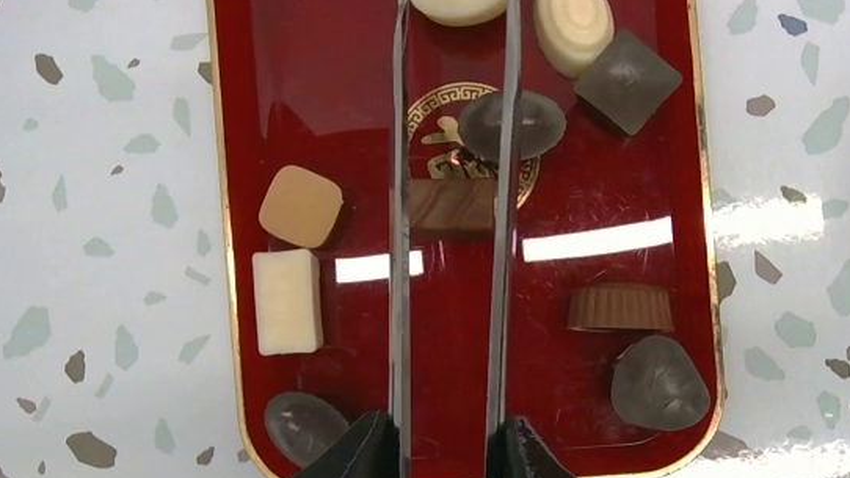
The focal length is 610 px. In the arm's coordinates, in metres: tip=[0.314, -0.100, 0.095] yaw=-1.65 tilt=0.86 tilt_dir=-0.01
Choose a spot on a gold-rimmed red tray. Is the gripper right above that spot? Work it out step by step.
Gold-rimmed red tray: pixel (326, 88)
Where the gripper would land: (471, 396)
Offset right in the image ≈ -0.055 m
Offset up in the image ≈ 0.116 m
Image right, in the arm's axes = (cos(yaw), sin(yaw)) = (cos(-1.65), sin(-1.65)) = (-0.079, -0.997)
Image up, in the arm's axes = (-sin(yaw), cos(yaw)) = (0.997, -0.079)
Move = offset right × image right + offset up × image up = -0.055 × (-0.079, -0.997) + 0.116 × (0.997, -0.079) = (0.120, 0.046) m
Goal = tip + move = (0.314, -0.100) + (0.120, 0.046) = (0.434, -0.054) m
Distance to move = √(0.120² + 0.046²) = 0.129 m
Lined up (within 0.02 m)? 0.129 ≥ 0.02, so no
